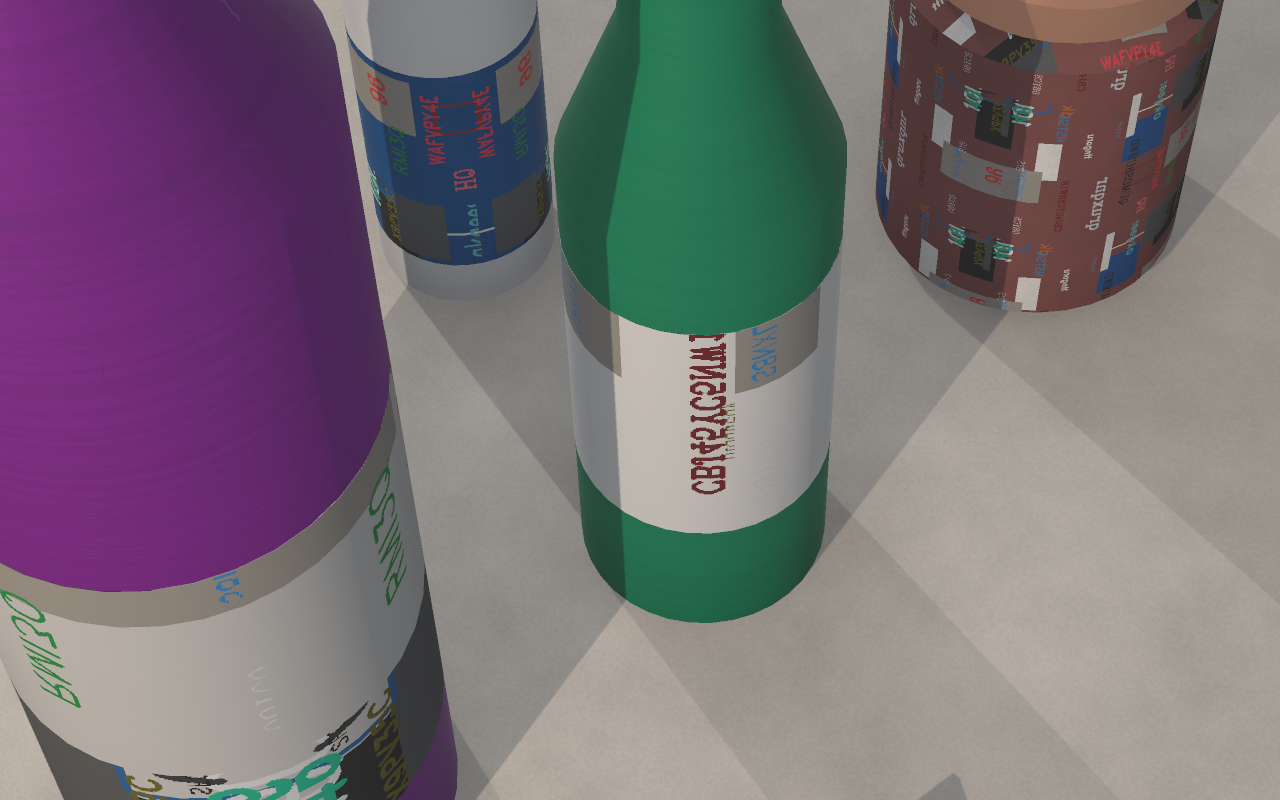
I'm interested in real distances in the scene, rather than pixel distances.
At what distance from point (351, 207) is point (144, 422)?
0.050 metres

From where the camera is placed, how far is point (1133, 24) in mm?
596

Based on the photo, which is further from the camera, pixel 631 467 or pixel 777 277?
pixel 631 467

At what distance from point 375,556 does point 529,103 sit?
183 millimetres

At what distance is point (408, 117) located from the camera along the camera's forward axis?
0.632m

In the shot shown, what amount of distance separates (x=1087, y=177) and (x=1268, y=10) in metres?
0.143

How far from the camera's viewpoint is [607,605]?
634 millimetres

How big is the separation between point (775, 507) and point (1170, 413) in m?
0.124

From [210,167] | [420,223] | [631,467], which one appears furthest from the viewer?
[420,223]

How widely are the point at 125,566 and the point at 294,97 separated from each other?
0.094m

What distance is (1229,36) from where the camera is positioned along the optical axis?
2.418 ft

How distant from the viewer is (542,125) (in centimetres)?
65.9

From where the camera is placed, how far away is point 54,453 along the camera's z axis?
422 mm

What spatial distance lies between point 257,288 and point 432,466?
9.90 inches

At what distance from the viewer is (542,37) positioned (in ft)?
2.438

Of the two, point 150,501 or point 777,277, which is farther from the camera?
point 777,277

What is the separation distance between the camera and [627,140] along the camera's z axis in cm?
50.8

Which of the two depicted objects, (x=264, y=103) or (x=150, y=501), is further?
(x=150, y=501)

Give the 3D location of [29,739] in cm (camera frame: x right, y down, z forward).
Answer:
(-14.3, 8.0, 61.6)

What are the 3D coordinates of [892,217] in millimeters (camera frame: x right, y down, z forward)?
(66, -47, 682)

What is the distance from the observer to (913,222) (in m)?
0.671

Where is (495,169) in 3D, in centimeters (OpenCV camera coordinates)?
(-3.6, -5.7, 65.0)

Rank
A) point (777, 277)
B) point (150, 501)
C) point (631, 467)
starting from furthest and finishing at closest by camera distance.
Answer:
point (631, 467)
point (777, 277)
point (150, 501)
